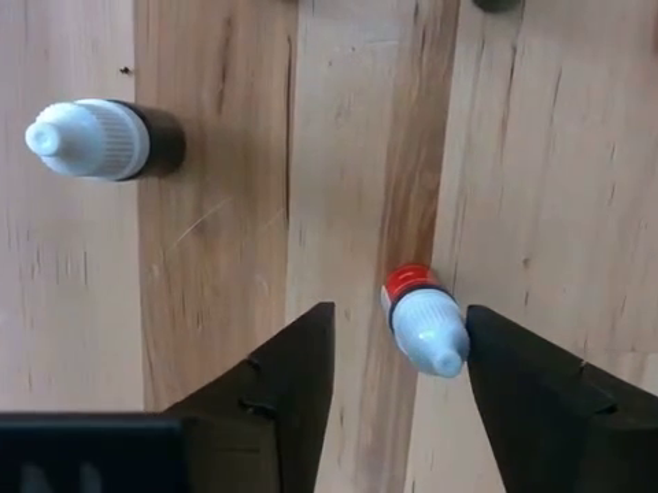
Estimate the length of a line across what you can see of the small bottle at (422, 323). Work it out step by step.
Actual size ~ 1.7 cm
Edges: (394, 334), (459, 309)
Size in pixels = sqrt((459 - 394)**2 + (334 - 309)**2) = 70 px
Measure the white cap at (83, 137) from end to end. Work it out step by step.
Actual size ~ 2.4 cm
Edges: (27, 130), (148, 145)
Size in pixels = sqrt((148 - 27)**2 + (145 - 130)**2) = 122 px
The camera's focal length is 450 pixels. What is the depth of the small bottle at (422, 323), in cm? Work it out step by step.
Distance from the camera = focal length * actual size / size in pixels = 450 * 1.7 / 70 = 10.9 cm
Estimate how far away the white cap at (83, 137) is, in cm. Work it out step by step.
Distance from the camera = focal length * actual size / size in pixels = 450 * 2.4 / 122 = 8.9 cm
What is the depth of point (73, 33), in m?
0.116
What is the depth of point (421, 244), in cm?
13.6
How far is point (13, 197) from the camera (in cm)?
12.4
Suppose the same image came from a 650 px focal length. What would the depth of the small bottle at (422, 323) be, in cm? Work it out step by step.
Distance from the camera = focal length * actual size / size in pixels = 650 * 1.7 / 70 = 15.8 cm
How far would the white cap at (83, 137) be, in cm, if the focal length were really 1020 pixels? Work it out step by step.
Distance from the camera = focal length * actual size / size in pixels = 1020 * 2.4 / 122 = 20.1 cm
